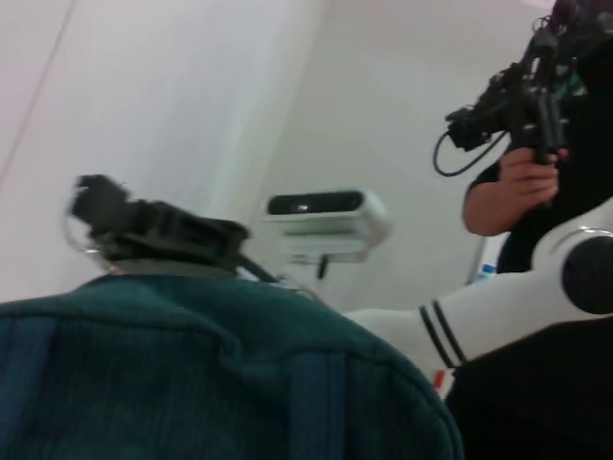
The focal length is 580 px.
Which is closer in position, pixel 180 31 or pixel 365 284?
pixel 180 31

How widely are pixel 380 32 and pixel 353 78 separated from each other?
13.6 cm

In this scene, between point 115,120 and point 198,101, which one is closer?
point 115,120

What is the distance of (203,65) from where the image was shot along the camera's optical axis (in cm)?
94.5

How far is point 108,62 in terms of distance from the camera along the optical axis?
704 mm

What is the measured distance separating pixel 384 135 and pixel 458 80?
0.23 metres

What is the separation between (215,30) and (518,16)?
939 millimetres

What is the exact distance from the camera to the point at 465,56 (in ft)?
5.00

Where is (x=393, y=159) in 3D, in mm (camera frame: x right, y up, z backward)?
(245, 194, -1545)

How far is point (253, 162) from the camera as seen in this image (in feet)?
4.63

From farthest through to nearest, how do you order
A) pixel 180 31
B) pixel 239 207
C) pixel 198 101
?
1. pixel 239 207
2. pixel 198 101
3. pixel 180 31

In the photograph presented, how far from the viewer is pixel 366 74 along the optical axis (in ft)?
5.07

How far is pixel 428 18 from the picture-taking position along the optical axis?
1.53 metres

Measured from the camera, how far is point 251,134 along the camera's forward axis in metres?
1.31

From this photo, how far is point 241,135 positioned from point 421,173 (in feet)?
1.76

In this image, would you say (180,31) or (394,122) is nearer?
(180,31)

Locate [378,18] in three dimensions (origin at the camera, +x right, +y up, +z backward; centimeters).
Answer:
(20.5, 56.1, -154.0)

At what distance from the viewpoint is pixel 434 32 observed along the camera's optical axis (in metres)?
1.53

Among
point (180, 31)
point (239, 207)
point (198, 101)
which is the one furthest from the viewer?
point (239, 207)

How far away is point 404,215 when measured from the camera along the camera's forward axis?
1.54m

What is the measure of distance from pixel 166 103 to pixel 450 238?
91.6cm

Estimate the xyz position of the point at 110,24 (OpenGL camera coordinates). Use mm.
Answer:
(-219, 240, -679)

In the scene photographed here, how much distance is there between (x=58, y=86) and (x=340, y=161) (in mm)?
989
